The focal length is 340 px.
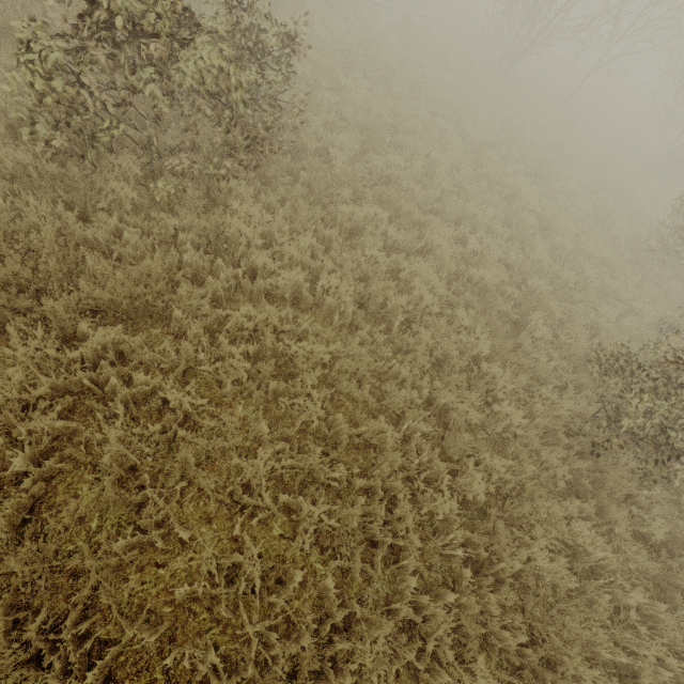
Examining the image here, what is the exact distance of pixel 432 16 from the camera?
19.1 m

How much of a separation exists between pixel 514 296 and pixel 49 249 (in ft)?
24.5

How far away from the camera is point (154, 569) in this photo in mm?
3027

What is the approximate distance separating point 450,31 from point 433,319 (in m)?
20.9

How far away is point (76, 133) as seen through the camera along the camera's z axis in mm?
4633

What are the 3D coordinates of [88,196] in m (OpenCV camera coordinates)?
(-3.33, -1.91, 4.48)

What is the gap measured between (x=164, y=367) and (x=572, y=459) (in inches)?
233

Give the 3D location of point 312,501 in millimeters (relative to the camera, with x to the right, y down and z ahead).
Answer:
(-325, 1769, 3787)

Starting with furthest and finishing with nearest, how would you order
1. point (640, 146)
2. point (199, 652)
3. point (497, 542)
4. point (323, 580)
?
1. point (640, 146)
2. point (497, 542)
3. point (323, 580)
4. point (199, 652)

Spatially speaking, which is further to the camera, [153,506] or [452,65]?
[452,65]

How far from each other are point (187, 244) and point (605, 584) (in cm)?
721

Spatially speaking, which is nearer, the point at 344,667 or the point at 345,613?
the point at 344,667

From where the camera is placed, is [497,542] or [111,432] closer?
[111,432]

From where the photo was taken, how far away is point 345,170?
21.2 ft

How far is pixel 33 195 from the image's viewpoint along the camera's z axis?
14.3 feet

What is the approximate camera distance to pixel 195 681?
2.62 meters

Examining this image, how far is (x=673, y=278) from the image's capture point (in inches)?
428

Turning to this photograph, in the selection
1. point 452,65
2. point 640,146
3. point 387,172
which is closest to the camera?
point 387,172

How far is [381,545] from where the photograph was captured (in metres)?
3.73

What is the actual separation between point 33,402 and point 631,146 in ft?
90.2

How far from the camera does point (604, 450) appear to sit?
5.10 metres

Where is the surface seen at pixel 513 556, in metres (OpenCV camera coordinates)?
(1.92, 2.40, 3.82)

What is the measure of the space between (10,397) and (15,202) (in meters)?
2.77
